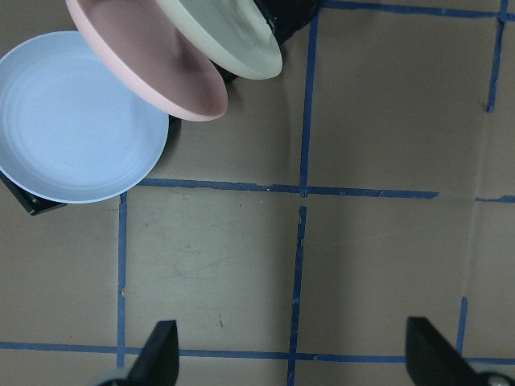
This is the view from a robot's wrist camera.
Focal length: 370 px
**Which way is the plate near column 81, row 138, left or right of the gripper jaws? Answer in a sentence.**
To bring the tool in line with the plate near column 81, row 138, nudge it left.

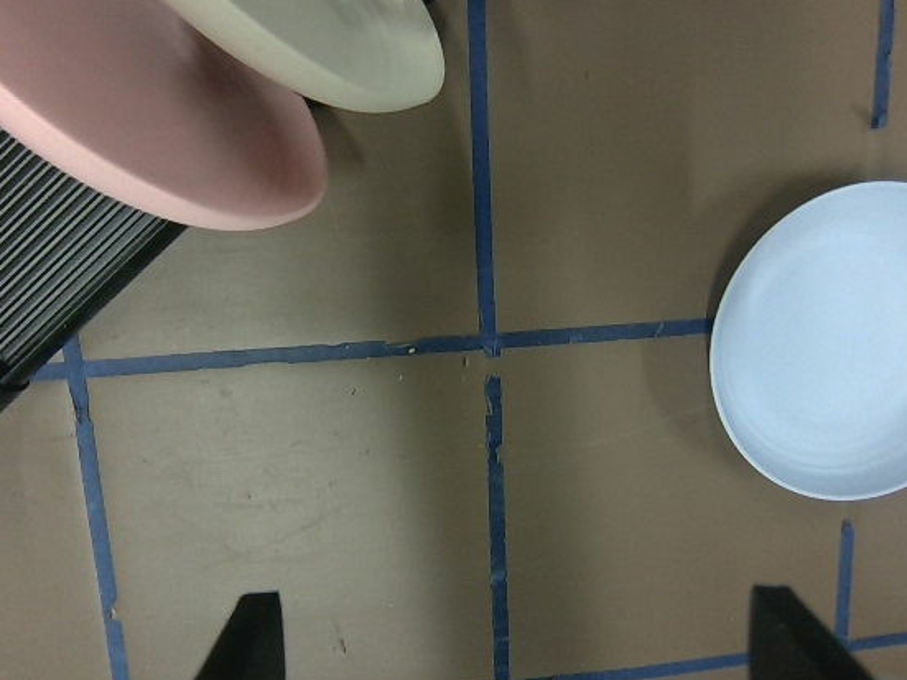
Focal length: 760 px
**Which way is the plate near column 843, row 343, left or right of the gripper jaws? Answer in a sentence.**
To bring the tool in line with the plate near column 843, row 343, nudge it right.

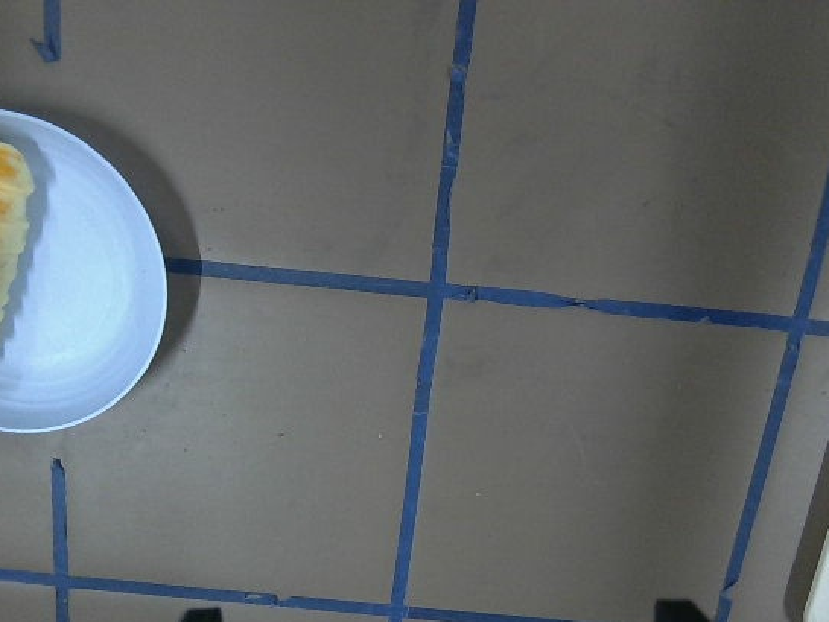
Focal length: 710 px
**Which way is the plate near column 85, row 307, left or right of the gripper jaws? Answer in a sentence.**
To bring the tool in line with the plate near column 85, row 307, nudge it left.

